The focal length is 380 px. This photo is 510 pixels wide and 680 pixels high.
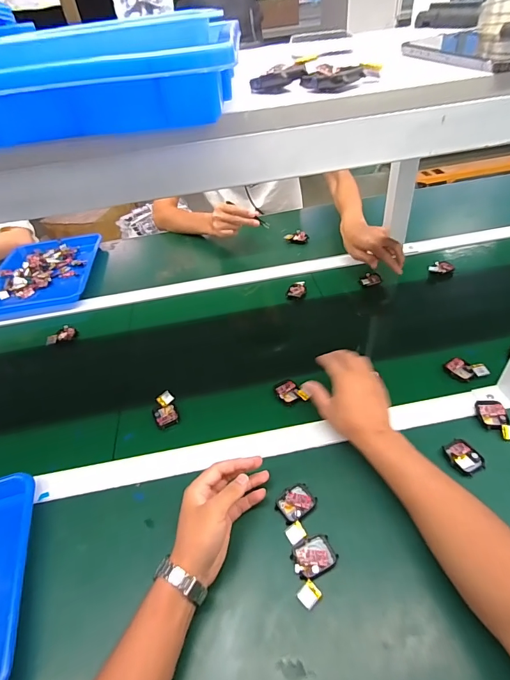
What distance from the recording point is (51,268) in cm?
93.2

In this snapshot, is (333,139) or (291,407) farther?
(291,407)

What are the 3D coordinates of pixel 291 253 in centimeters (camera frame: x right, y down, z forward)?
(9.7, -22.8, 99.7)

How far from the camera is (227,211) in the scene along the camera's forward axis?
0.865 m

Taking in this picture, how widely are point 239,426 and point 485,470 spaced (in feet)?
1.105

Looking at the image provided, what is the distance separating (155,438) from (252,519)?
0.194 m

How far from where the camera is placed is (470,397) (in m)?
0.560

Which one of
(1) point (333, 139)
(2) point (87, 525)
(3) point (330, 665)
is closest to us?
(1) point (333, 139)

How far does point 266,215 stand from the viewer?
3.748ft

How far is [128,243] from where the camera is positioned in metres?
1.037

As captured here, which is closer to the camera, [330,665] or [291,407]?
[330,665]

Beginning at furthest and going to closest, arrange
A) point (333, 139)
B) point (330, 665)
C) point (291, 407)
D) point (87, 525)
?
1. point (291, 407)
2. point (87, 525)
3. point (330, 665)
4. point (333, 139)

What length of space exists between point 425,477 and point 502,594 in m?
0.113

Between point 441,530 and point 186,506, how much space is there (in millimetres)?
266

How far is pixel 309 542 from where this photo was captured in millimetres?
435

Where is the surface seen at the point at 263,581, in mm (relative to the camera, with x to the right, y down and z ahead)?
(10, 267, 418)

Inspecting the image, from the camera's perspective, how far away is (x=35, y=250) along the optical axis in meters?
0.993

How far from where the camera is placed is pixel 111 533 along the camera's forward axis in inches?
18.43

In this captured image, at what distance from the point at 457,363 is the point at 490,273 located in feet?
1.213

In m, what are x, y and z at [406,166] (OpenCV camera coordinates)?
(0.291, -0.334, 0.727)

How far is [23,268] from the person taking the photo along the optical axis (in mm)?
909

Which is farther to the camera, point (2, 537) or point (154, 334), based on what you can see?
point (154, 334)
